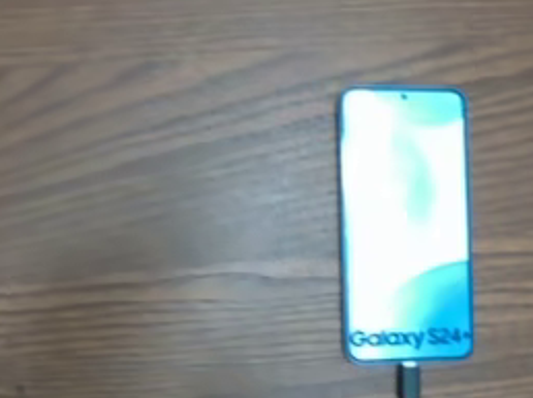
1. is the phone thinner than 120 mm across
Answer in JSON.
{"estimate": true}
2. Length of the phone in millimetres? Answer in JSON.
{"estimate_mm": 159}
